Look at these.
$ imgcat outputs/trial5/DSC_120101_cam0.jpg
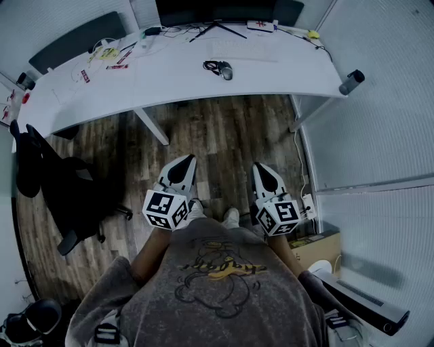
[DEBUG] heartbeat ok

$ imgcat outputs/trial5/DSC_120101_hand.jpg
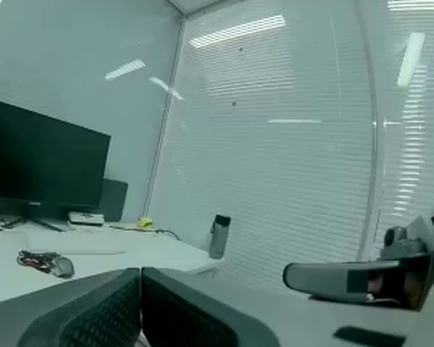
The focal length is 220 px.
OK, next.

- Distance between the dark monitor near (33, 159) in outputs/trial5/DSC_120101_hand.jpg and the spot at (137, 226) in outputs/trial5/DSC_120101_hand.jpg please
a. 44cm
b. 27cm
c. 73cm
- c. 73cm
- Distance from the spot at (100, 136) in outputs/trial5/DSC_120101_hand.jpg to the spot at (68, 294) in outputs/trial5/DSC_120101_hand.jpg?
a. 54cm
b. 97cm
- b. 97cm
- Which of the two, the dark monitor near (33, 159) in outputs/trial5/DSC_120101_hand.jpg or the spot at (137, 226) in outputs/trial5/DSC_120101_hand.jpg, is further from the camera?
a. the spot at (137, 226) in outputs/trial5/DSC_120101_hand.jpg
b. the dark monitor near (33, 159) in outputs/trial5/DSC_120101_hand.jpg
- a. the spot at (137, 226) in outputs/trial5/DSC_120101_hand.jpg
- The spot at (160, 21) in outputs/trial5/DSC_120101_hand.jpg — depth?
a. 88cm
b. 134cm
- b. 134cm
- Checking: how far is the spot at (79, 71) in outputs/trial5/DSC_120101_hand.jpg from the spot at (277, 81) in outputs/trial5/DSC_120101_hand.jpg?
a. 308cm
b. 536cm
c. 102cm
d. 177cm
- c. 102cm
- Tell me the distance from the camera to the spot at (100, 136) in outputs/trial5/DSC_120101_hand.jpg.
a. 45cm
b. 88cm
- b. 88cm
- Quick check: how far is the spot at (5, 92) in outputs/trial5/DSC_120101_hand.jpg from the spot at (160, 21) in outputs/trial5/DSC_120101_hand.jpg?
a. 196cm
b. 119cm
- b. 119cm
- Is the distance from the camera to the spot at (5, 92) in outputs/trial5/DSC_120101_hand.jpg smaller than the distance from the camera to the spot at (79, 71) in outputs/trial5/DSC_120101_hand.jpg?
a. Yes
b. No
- a. Yes
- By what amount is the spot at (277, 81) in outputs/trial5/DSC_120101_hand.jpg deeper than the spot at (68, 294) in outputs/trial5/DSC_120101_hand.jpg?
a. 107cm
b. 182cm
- a. 107cm
